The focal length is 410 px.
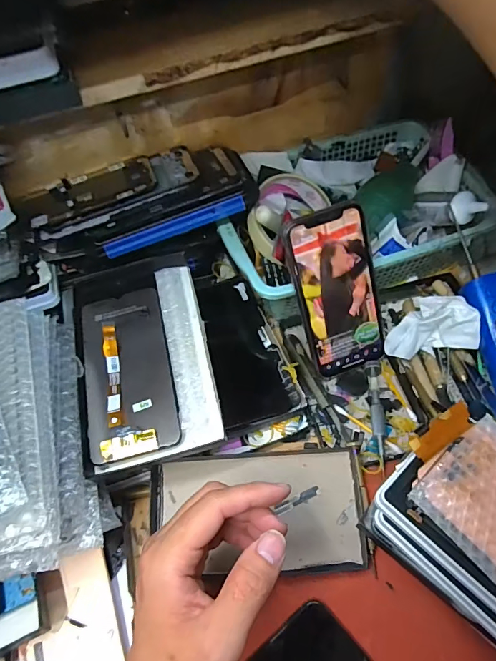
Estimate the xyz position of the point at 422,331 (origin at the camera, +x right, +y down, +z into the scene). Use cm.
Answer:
(16.8, 0.5, 39.6)

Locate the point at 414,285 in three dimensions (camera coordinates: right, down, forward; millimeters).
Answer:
(182, -44, 457)

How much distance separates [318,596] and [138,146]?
0.447 meters

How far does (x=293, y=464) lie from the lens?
1.101ft

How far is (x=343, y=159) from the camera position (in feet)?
1.698

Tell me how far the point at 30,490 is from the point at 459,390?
36.7 centimetres

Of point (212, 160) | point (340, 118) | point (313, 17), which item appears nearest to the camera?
point (313, 17)

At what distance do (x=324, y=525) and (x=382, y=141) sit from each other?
0.435m

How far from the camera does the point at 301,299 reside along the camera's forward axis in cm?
37.9

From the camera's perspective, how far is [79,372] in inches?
13.53

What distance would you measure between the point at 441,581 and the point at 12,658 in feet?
1.036

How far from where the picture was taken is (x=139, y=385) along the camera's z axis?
0.328 metres

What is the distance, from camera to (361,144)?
51.6cm

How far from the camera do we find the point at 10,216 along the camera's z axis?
1.207 feet

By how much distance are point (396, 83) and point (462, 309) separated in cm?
26.8

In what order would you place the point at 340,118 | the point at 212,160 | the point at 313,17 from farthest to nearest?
the point at 340,118 > the point at 212,160 > the point at 313,17

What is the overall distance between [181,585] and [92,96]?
0.341 metres

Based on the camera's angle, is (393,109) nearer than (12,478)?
No

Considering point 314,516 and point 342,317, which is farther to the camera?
point 342,317

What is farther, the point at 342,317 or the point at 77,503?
the point at 342,317

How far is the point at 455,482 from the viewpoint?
10.13 inches

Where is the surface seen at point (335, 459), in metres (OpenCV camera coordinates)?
(0.075, 0.112, 0.335)

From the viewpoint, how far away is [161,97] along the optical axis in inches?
16.61
